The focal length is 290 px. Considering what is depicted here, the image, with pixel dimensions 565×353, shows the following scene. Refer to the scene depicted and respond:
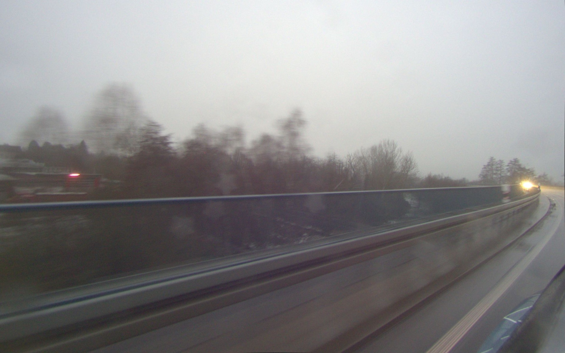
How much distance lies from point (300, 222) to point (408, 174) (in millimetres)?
53036

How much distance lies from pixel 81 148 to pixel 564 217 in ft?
94.7

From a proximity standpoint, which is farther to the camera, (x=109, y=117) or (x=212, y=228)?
(x=212, y=228)

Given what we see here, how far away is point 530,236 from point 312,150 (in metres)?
19.1

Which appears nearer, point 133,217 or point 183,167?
point 133,217

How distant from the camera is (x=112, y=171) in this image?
2161 centimetres

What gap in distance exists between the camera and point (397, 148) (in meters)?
68.7

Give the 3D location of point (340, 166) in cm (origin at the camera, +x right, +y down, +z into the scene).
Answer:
(558, -60, 2624)

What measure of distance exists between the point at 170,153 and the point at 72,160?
55.2 feet

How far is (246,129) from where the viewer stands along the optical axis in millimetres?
26968

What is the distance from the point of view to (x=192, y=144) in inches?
1300

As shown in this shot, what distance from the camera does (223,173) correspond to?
29434mm

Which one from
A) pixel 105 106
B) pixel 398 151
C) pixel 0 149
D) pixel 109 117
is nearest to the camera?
pixel 0 149

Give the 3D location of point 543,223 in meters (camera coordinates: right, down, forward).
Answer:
(8.88, 1.61, 9.79)

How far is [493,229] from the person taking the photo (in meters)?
7.78

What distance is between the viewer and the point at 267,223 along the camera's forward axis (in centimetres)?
2968

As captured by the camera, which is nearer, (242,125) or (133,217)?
(133,217)

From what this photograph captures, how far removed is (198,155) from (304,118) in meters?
12.3

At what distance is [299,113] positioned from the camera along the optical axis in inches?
978

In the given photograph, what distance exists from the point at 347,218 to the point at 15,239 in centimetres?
2188

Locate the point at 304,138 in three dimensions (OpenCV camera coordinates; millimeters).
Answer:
(2214, -2830, 24764)

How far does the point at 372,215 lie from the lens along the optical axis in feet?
19.3

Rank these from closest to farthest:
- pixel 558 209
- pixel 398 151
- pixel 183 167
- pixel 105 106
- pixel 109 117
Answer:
pixel 558 209
pixel 109 117
pixel 105 106
pixel 183 167
pixel 398 151
